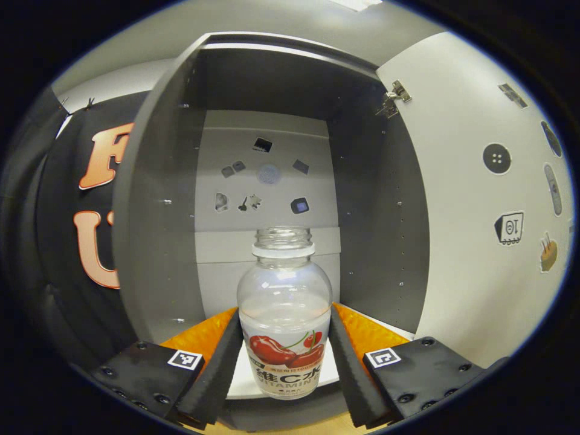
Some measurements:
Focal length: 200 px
how much further back is the cabinet at pixel [261, 121] compared to the bottle at pixel [284, 314]
A rough figure will do.

38 cm.

Measure the straight-line distance from the spot at pixel [233, 267] to the spot at pixel [429, 188]. A rough figure will do.

40 cm.

What's the z-distance of the spot at pixel [366, 238] from the camera? A rough figure will do.

38 cm.

closer one? the spot at pixel [338, 145] / the spot at pixel [410, 321]

The spot at pixel [410, 321].

Which is closer: the spot at pixel [360, 353], the spot at pixel [429, 188]?

The spot at pixel [360, 353].

please estimate depth for the spot at pixel [411, 209]
A rough figure will do.

27 cm.

